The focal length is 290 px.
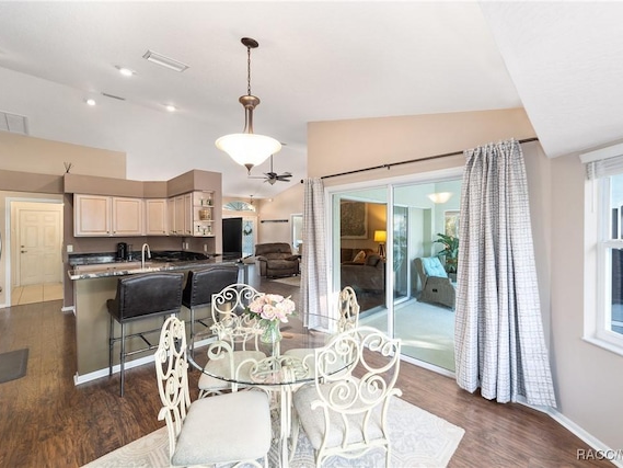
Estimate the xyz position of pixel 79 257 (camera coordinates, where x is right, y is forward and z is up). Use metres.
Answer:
(-4.29, 5.29, -0.43)

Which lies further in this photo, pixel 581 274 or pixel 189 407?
pixel 581 274

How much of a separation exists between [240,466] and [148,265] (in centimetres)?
385

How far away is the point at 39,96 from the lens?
4109 mm

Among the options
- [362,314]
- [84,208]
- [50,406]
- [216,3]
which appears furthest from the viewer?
[84,208]

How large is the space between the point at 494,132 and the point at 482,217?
0.79 meters

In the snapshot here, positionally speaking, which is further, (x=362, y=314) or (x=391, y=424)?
(x=362, y=314)

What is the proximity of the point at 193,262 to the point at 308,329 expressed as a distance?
6.49 ft

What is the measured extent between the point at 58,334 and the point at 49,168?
319 centimetres

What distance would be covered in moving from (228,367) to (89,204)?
5.04 meters

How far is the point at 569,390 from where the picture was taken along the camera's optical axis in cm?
217

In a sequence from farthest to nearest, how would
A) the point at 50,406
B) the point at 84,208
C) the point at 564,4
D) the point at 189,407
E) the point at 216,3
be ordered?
1. the point at 84,208
2. the point at 50,406
3. the point at 216,3
4. the point at 189,407
5. the point at 564,4

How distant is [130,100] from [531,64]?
4.71 meters

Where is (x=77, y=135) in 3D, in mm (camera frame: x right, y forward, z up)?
(-4232, 5171, 1777)

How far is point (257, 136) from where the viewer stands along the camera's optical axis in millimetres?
2301

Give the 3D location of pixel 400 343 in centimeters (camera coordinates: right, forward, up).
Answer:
(44, 146, -55)

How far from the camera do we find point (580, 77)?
1.35 m

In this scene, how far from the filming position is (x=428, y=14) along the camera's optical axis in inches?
66.2

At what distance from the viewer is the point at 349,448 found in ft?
4.69

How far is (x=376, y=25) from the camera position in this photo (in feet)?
6.09

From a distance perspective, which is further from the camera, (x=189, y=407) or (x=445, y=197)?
(x=445, y=197)

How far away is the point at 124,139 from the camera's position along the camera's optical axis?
5.55 meters

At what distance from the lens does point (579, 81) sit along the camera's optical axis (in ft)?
4.52
